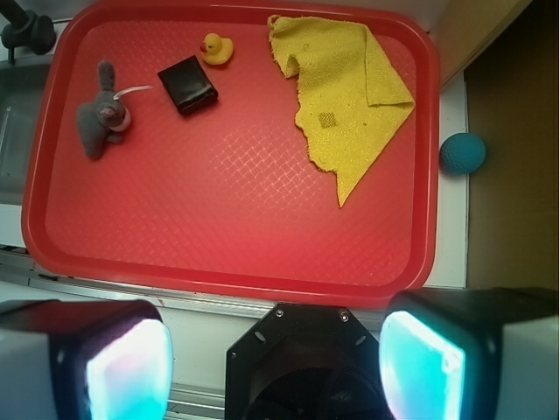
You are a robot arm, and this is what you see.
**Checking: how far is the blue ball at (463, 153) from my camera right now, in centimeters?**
26.8

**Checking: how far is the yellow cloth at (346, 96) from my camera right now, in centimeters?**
29.5

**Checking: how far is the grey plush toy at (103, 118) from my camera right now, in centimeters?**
25.8

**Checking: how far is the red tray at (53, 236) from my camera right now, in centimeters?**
29.9

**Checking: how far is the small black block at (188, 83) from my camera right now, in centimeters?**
28.3

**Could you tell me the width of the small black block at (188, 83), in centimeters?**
4.2

